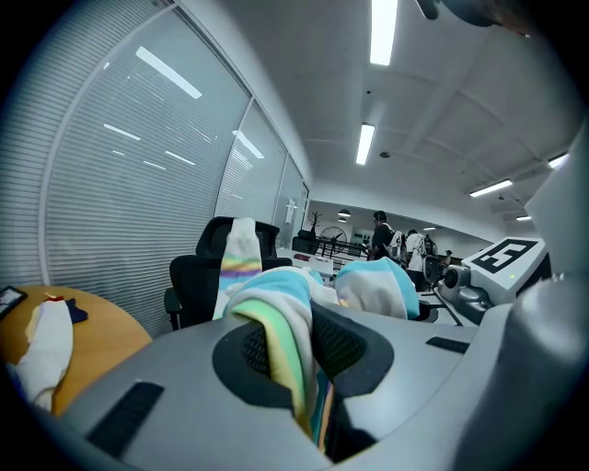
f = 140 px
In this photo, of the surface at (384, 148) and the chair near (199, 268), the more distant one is the surface at (384, 148).
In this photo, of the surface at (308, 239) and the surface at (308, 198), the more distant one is the surface at (308, 198).
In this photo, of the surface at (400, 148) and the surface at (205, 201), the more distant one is the surface at (400, 148).
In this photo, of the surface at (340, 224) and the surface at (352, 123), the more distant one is the surface at (340, 224).
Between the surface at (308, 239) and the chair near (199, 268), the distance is 2.13 m.
